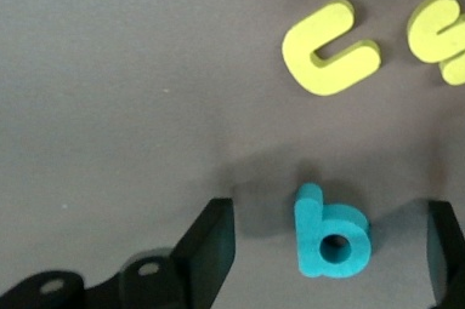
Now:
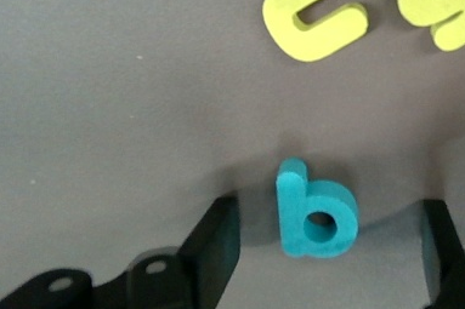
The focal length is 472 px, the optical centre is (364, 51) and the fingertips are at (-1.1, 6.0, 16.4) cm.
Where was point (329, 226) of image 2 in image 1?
[343, 248]
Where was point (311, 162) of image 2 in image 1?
[326, 185]
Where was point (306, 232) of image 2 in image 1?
[322, 253]
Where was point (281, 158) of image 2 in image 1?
[297, 181]
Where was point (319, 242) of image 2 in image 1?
[334, 263]
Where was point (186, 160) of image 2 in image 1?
[199, 173]
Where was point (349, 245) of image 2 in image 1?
[362, 265]
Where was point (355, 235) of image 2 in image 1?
[368, 257]
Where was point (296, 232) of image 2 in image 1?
[313, 253]
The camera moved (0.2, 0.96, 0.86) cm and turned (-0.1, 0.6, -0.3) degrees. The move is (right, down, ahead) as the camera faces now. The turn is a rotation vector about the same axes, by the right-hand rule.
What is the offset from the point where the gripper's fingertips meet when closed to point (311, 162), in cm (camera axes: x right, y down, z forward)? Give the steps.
In image 1: (326, 185)
Lens distortion: small
Without the rotation = (326, 185) rotated by (0.1, -0.6, 0.3) degrees = (320, 184)
Disparity in y = 184 - 162 = 22 px
Pixels from centre = 184 - 51 = 133 px
Depth = (focal length · move down - pixels from centre · move ahead) / disparity = (472 · 0.96 - 133 · 0.86) / 22 = (453.12 - 114.38) / 22 = 338.74 / 22 = 15.4 cm
Right of the camera = (x - centre x) · depth / focal length = (311 - 364) · 15.4 / 472 = -1.7 cm
Down from the camera = (y - centre y) · depth / focal length = (162 - 51) · 15.4 / 472 = 3.6 cm
Offset = (right, down, depth) - fingertips = (-1.7, 3.6, 15.4) - (-1.1, 6.0, 16.4) = (-0.6, -2.4, -1.0) cm
Between the fingers? no
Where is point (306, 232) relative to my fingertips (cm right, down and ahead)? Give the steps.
In image 1: (322, 253)
Lens distortion: small
Without the rotation = (322, 253) rotated by (0.1, -0.6, 0.3) degrees = (316, 252)
Disparity in y = 252 - 232 = 20 px
Pixels from centre = 252 - 51 = 201 px
Depth = (focal length · move down - pixels from centre · move ahead) / disparity = (472 · 0.96 - 201 · 0.86) / 20 = (453.12 - 172.86) / 20 = 280.26 / 20 = 14.0 cm
Right of the camera = (x - centre x) · depth / focal length = (306 - 364) · 14.0 / 472 = -1.7 cm
Down from the camera = (y - centre y) · depth / focal length = (232 - 51) · 14.0 / 472 = 5.4 cm
Offset = (right, down, depth) - fingertips = (-1.7, 5.4, 14.0) - (-1.1, 6.0, 16.4) = (-0.6, -0.6, -2.4) cm
Between the fingers? yes
